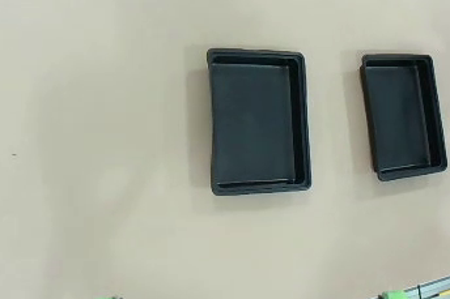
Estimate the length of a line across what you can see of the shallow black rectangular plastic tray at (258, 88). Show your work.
Actual size ~ 12.8 cm
Opposite edges: (213, 122), (307, 119)
Apparent size = sqrt((307 - 213)**2 + (122 - 119)**2) = 94 px
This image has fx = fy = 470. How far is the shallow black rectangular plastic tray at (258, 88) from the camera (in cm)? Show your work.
Depth = focal length * actual size / apparent size = 470 * 12.8 / 94 = 64.0 cm
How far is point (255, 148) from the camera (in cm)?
64.1
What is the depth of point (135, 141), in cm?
58.9
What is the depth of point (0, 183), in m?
0.531
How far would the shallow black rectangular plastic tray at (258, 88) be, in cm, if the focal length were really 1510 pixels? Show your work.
Depth = focal length * actual size / apparent size = 1510 * 12.8 / 94 = 205.6 cm
